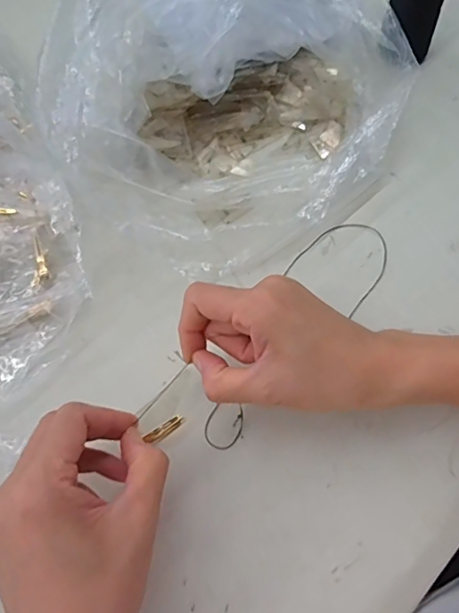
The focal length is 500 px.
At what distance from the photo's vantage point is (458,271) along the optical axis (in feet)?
1.264

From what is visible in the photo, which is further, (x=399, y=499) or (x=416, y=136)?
(x=416, y=136)

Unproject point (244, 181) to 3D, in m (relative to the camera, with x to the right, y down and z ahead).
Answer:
(0.014, -0.111, 0.431)

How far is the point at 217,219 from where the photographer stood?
41.9 cm

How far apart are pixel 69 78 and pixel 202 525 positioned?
1.088ft

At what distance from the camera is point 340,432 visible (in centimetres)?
33.9

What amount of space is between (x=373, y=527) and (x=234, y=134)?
0.337 meters

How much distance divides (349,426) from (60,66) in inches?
13.28

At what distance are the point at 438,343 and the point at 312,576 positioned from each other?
0.159 meters

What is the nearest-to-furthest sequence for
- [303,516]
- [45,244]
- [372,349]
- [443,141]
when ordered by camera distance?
[372,349], [303,516], [45,244], [443,141]

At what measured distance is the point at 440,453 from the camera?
0.328 m

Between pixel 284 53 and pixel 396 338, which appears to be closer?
pixel 396 338

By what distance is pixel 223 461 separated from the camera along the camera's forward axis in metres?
0.335

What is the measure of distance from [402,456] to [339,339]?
4.14 inches

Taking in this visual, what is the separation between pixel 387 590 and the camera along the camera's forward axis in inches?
11.73

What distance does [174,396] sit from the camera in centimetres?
35.8

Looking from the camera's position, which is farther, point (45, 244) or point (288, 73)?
point (288, 73)

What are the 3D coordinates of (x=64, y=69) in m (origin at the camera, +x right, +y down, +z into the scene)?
(-0.125, -0.180, 0.374)

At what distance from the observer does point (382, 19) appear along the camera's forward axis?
0.392 meters

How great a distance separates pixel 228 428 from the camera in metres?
0.343

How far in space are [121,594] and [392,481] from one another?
0.177m

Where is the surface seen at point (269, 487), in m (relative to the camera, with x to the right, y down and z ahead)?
(0.026, 0.115, 0.325)

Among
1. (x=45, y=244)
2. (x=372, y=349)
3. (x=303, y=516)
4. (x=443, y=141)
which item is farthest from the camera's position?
(x=443, y=141)
